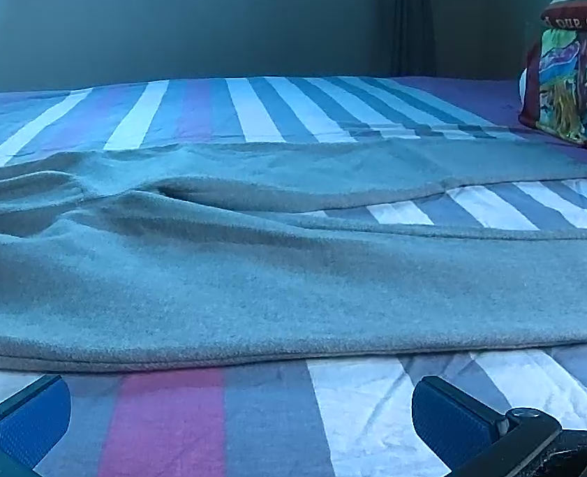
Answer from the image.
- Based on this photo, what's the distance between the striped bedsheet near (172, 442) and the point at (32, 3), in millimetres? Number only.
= 2068
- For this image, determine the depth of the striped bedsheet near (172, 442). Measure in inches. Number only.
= 9
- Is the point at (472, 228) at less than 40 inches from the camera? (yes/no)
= yes
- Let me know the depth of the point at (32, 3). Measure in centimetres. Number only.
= 174
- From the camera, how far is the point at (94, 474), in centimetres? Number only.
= 21
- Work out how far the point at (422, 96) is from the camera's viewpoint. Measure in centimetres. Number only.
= 118
